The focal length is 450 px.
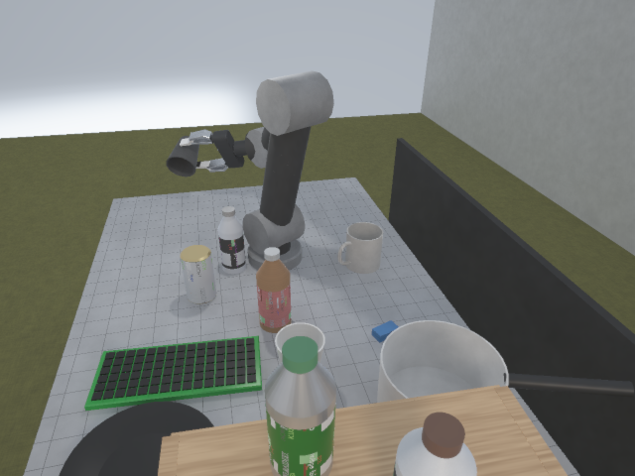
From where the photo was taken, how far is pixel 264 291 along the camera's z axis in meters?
0.889

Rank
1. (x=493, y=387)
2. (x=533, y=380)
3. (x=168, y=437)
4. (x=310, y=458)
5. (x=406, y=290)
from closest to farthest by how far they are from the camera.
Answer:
(x=310, y=458) → (x=168, y=437) → (x=493, y=387) → (x=533, y=380) → (x=406, y=290)

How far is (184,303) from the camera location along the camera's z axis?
1.020m

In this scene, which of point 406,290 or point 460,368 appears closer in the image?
point 460,368

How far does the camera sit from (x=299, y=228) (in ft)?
3.666

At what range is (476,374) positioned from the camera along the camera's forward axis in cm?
80.5

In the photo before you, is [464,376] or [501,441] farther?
[464,376]

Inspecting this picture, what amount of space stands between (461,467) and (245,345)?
61.2 cm

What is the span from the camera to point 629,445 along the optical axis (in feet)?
2.543

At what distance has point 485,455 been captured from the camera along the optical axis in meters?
0.458

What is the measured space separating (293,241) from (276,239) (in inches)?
4.57

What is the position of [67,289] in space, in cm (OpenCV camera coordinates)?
(-141.3, 28.9, 255.7)

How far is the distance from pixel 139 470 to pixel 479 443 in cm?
50.6

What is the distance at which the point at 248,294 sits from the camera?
1052mm

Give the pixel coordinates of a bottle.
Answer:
(231,242)

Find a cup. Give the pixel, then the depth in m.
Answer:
[182,164], 1.351 m

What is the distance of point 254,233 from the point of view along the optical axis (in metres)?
1.096

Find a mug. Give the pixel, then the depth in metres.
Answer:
[362,251], 1.091 metres

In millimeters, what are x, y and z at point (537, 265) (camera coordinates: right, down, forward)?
(464, 58, 953)

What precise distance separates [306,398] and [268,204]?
70.8cm
